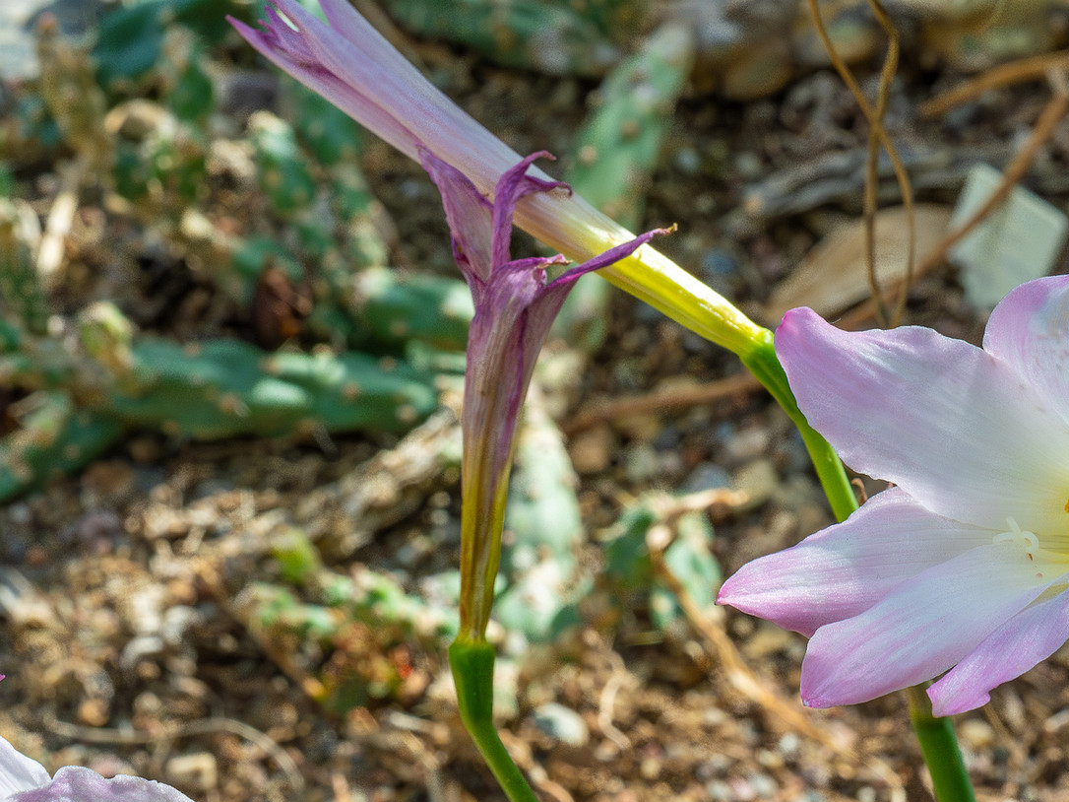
Could you estimate how far the funnel-shaped flower at [497, 354] is from the camera?
A) 646 mm B) 228 mm C) 456 mm D) 323 mm
B
Could you estimate how far the green flower stem at [488, 735] is from the camera?
A) 63 mm B) 230 mm C) 120 mm D) 440 mm
B
Could you estimate how far the white and pink petal at [933, 420] is from the camera?
A) 348 mm B) 225 mm
B
Could you estimate how far pixel [925, 590] is from the camera?
A) 218 mm B) 469 mm
A
Could you estimate how far pixel [484, 538] is from the camera?
A) 238 mm B) 484 mm
A
Could you estimate how far pixel [962, 419] is from the camera?
A) 227 mm B) 109 mm
A
Along the viewing direction, how far away is pixel [834, 372]?
A) 219 mm B) 432 mm
A
